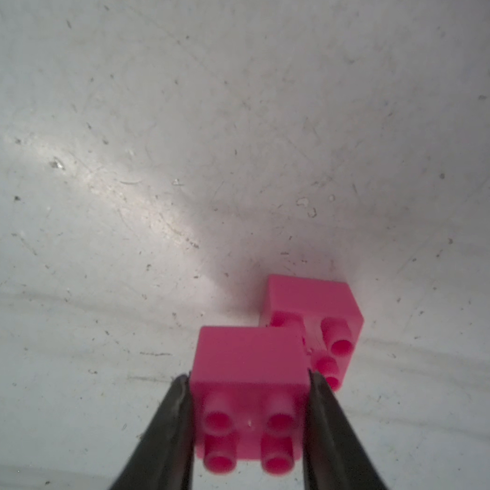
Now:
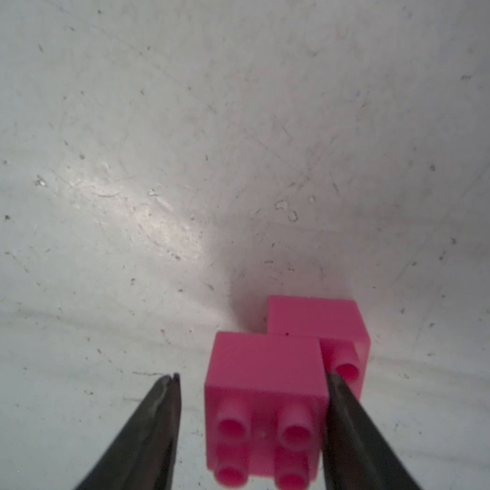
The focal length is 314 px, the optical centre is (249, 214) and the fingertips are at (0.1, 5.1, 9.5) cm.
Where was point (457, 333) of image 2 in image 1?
[442, 320]
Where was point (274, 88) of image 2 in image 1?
[309, 91]
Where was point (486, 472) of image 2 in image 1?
[448, 433]
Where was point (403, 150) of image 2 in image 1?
[419, 158]
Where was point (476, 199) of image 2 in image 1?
[475, 205]
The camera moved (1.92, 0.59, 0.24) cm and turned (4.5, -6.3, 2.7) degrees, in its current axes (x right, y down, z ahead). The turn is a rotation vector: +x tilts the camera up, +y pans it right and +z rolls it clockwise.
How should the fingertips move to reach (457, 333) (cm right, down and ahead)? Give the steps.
Match in image 1: (442, 320)
Lens distortion: small
With the camera's turn undone = (442, 320) rotated by (-4.5, 6.3, -2.7) degrees = (507, 347)
Disparity in x = 507 - 457 = 50 px
Pixels from centre = 507 - 249 = 258 px
Depth = (focal length * move right - pixels from centre * move ahead) / disparity = (314 * 1.92 - 258 * 0.24) / 50 = (602.88 - 61.92) / 50 = 540.96 / 50 = 10.8 cm
Right of the camera ~ 7.2 cm
Down from the camera ~ 3.8 cm
From the fingertips = (right, down, depth) - fingertips = (7.2, 3.8, 10.8) - (0.1, 5.1, 9.5) = (7.1, -1.3, 1.3) cm
Would closing now pinch that exact spot? no
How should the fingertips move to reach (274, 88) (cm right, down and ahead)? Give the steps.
Match in image 1: (309, 91)
Lens distortion: small
With the camera's turn undone = (309, 91) rotated by (-4.5, 6.3, -2.7) degrees = (338, 112)
Disparity in x = 338 - 274 = 64 px
Pixels from centre = 338 - 249 = 89 px
Depth = (focal length * move right - pixels from centre * move ahead) / disparity = (314 * 1.92 - 89 * 0.24) / 64 = (602.88 - 21.36) / 64 = 581.52 / 64 = 9.1 cm
Right of the camera ~ 0.7 cm
Down from the camera ~ -3.4 cm
From the fingertips = (right, down, depth) - fingertips = (0.7, -3.4, 9.1) - (0.1, 5.1, 9.5) = (0.6, -8.5, -0.4) cm
Would closing now pinch that exact spot? no
